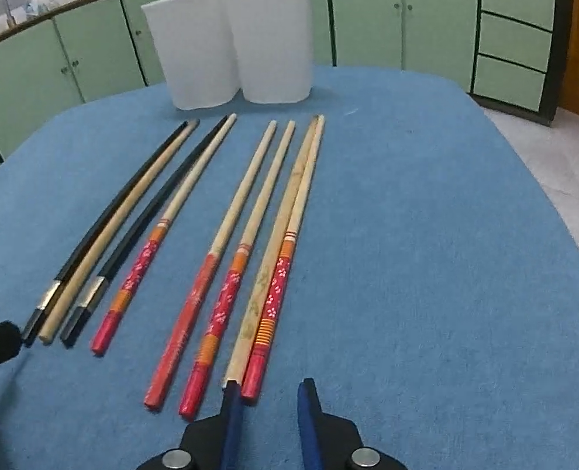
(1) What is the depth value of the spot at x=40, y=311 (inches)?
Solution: Approximately 6.1 in.
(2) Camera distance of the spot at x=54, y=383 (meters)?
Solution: I'd estimate 0.128 m.
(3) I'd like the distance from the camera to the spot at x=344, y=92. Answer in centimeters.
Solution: The depth is 34.1 cm.
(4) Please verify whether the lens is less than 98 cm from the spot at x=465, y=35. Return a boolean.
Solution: False
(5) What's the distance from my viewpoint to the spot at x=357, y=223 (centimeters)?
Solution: 18.9 cm or so.
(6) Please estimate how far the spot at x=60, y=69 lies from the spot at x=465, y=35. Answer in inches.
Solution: Around 72.7 in.
